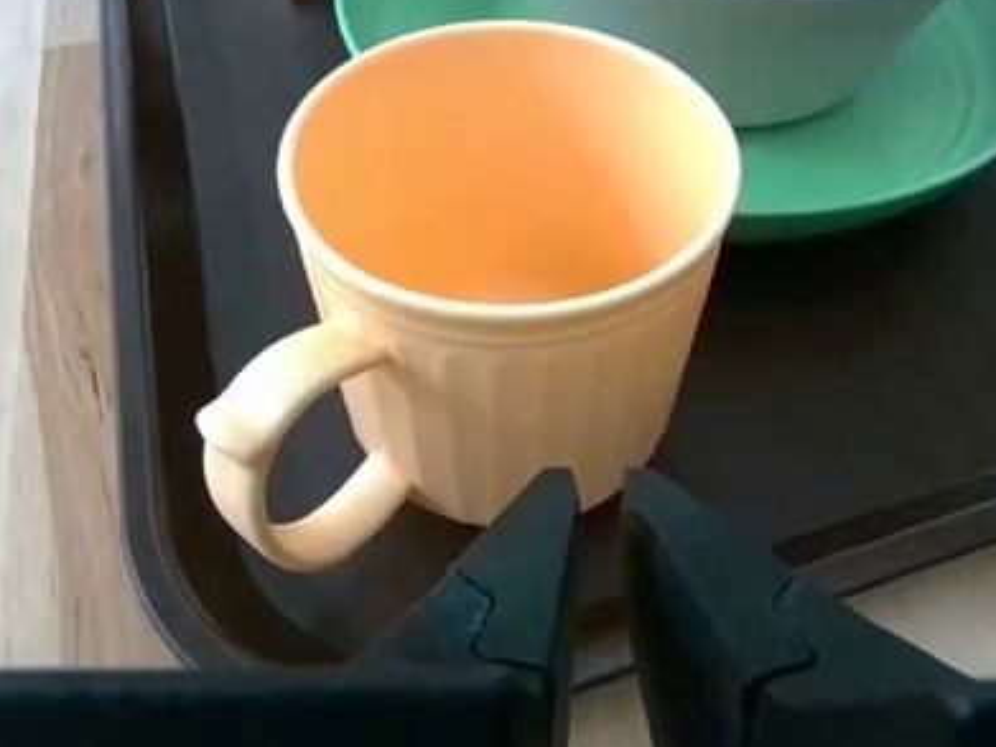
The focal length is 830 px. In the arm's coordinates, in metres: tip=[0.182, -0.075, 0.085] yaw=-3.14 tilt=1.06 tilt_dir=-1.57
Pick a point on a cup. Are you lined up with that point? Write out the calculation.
Cup: pixel (508, 154)
Going straight down, the gripper lands at: (577, 733)
Offset right in the image ≈ -0.016 m
Offset up in the image ≈ 0.111 m
Image right, in the arm's axes = (cos(yaw), sin(yaw)) = (cos(-3.14), sin(-3.14)) = (-1.000, -0.002)
Image up, in the arm's axes = (-sin(yaw), cos(yaw)) = (0.002, -1.000)
Move = offset right * image right + offset up * image up = -0.016 * (-1.000, -0.002) + 0.111 * (0.002, -1.000) = (0.016, -0.111) m
New position = tip + move = (0.182, -0.075) + (0.016, -0.111) = (0.198, -0.186) m
Distance to move = sqrt(0.016^2 + (-0.111)^2) = 0.112 m
Lined up (within 0.02 m)? 0.112 >= 0.02, so no
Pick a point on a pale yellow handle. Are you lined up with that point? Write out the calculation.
Pale yellow handle: pixel (304, 365)
Going straight down, the gripper lands at: (577, 733)
Offset right in the image ≈ -0.049 m
Offset up in the image ≈ 0.034 m
Image right, in the arm's axes = (cos(yaw), sin(yaw)) = (cos(-3.14), sin(-3.14)) = (-1.000, -0.002)
Image up, in the arm's axes = (-sin(yaw), cos(yaw)) = (0.002, -1.000)
Move = offset right * image right + offset up * image up = -0.049 * (-1.000, -0.002) + 0.034 * (0.002, -1.000) = (0.049, -0.034) m
New position = tip + move = (0.182, -0.075) + (0.049, -0.034) = (0.231, -0.109) m
Distance to move = sqrt(0.049^2 + (-0.034)^2) = 0.060 m
Lined up (within 0.02 m)? 0.060 >= 0.02, so no
